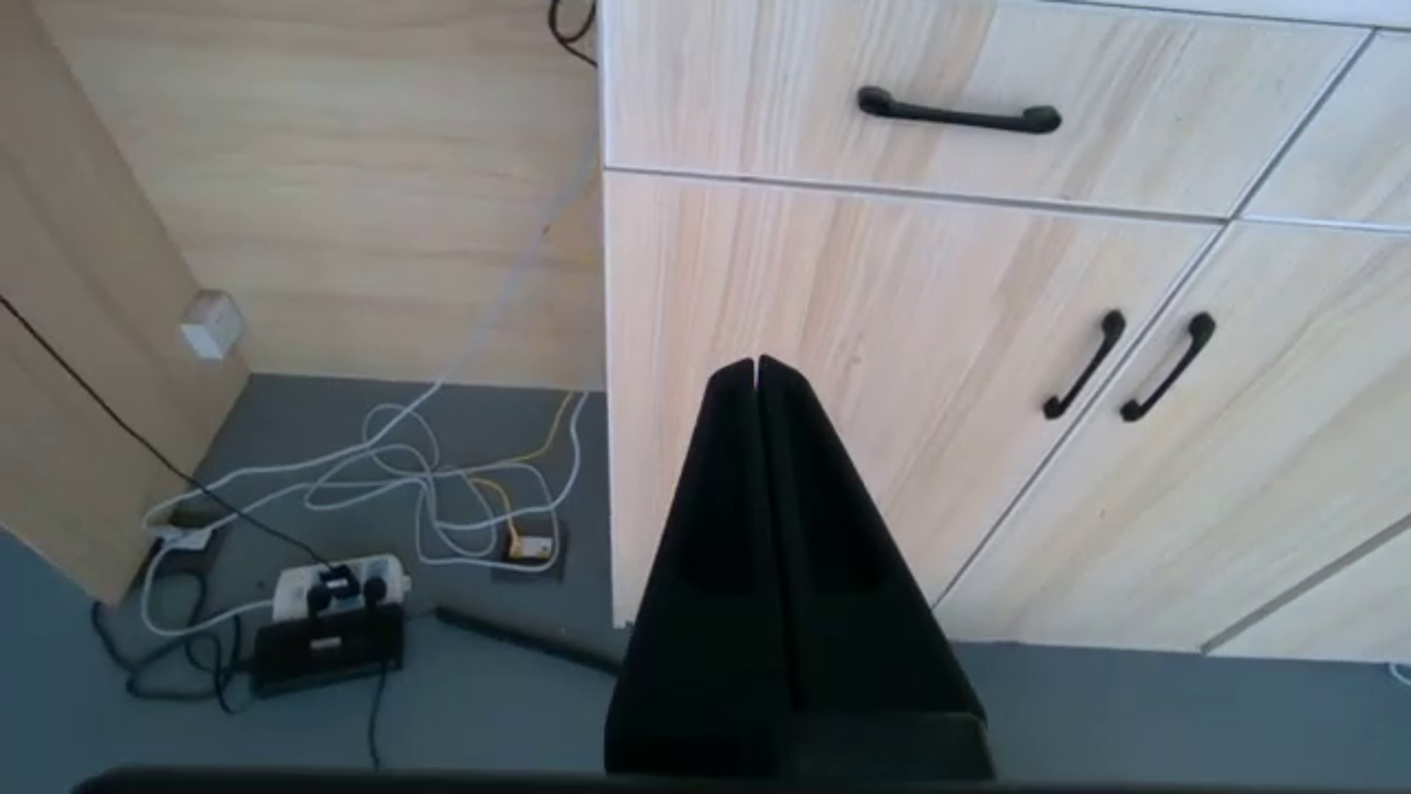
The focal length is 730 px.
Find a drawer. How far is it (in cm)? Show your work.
Pixel: (1182, 91)
Opposite edges: (605, 66), (1298, 123)
Span in pixels = √((1298 - 605)² + (123 - 66)²) = 695 px
Real span ≈ 41.4 cm
Depth = focal length × real span / span in pixels = 730 × 41.4 / 695 = 43.5 cm
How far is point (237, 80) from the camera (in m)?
0.909
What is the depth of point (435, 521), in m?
1.179
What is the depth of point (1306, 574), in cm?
93.6
